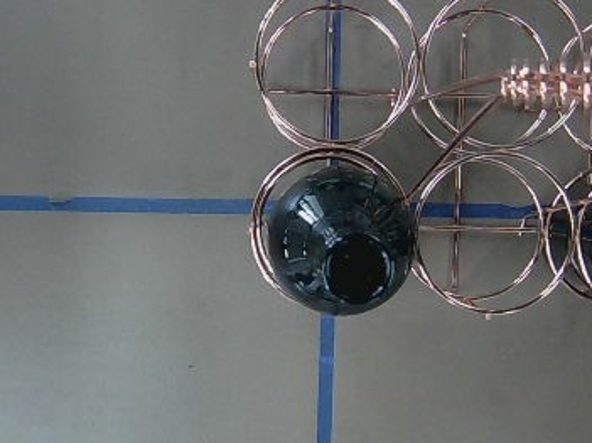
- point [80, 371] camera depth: 53.5 cm
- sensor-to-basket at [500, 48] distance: 53.0 cm
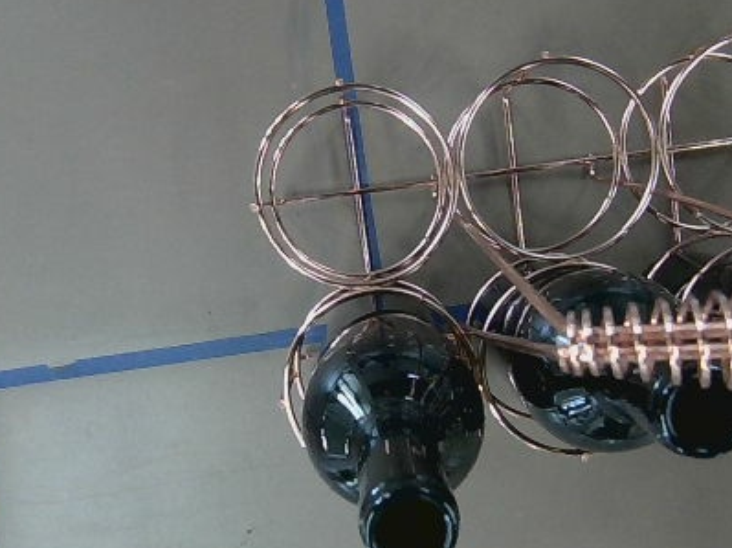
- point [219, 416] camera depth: 49.0 cm
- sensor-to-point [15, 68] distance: 47.6 cm
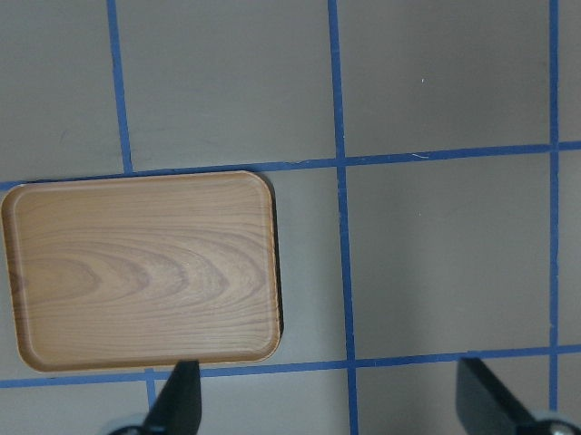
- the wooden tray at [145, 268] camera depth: 49.4 cm
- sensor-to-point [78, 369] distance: 50.6 cm
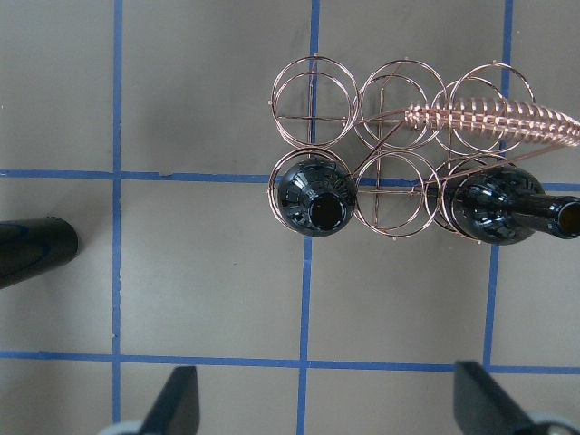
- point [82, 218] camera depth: 53.9 cm
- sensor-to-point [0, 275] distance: 39.5 cm
